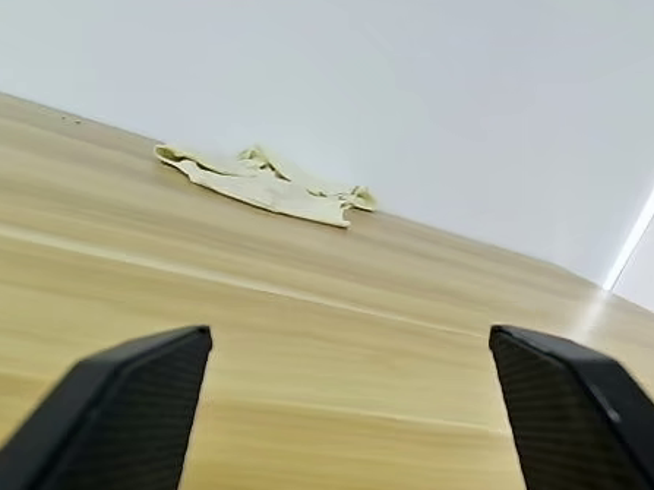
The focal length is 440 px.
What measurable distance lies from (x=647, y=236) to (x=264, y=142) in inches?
27.56

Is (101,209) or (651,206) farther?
(651,206)

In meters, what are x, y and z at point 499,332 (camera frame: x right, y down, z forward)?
(0.037, 0.019, 0.096)

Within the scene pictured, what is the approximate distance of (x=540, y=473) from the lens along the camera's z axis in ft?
0.247

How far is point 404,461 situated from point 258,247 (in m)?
0.247

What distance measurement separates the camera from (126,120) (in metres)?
0.580

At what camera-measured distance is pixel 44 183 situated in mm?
332

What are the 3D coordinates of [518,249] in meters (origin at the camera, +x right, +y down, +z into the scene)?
(0.334, 0.010, 0.802)

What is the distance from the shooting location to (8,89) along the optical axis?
0.540 meters

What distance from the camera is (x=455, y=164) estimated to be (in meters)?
0.715

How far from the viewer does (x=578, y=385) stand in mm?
66

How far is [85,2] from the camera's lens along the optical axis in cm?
52.9

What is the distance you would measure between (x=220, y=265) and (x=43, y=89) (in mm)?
410

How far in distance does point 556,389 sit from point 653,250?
3.033 feet

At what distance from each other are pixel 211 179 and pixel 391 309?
30.5cm

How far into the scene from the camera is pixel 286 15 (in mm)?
586

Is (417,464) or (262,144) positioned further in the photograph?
(262,144)

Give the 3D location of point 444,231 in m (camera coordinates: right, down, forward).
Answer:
(0.191, -0.020, 0.748)

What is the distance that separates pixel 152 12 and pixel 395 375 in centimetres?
52.0

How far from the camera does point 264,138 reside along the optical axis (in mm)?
625

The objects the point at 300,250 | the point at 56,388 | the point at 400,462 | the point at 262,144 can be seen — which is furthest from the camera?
the point at 262,144

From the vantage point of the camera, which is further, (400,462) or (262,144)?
(262,144)

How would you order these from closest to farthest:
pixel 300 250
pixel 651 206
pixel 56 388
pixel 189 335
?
pixel 56 388 < pixel 189 335 < pixel 300 250 < pixel 651 206
